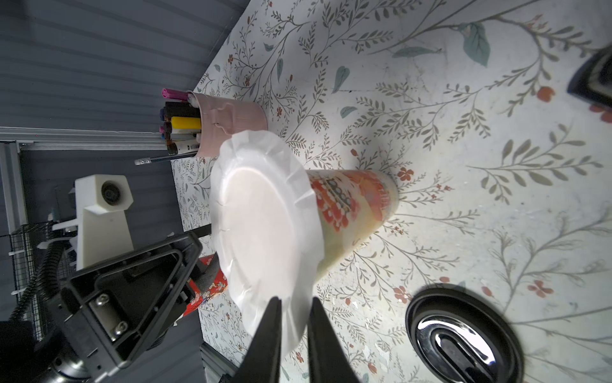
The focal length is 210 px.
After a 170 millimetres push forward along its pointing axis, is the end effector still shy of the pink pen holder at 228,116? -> yes
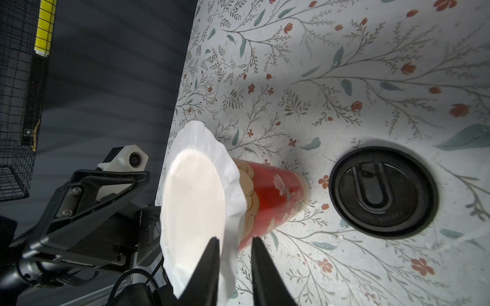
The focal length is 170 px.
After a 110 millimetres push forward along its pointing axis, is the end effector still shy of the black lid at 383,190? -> no
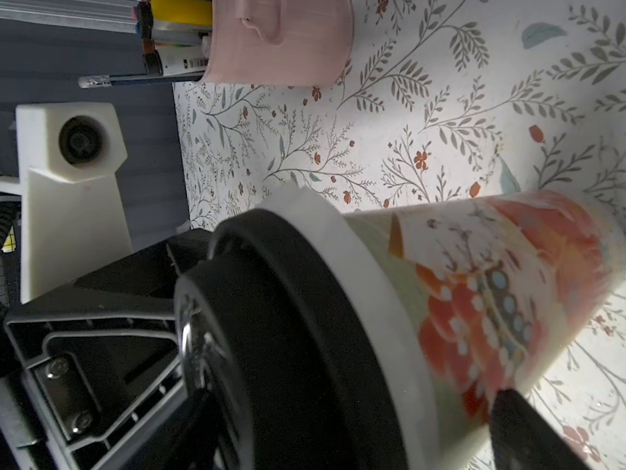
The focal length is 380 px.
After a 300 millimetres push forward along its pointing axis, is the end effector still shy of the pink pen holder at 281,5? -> no
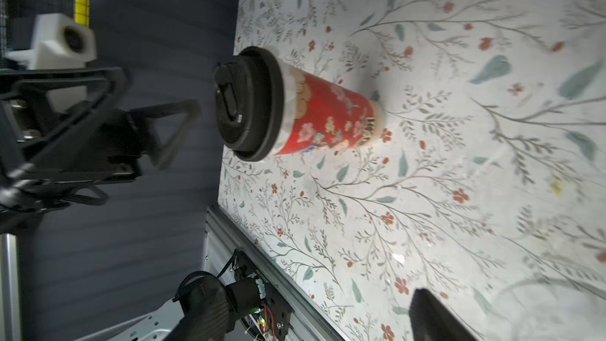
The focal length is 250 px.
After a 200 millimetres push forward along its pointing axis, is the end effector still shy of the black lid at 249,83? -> no
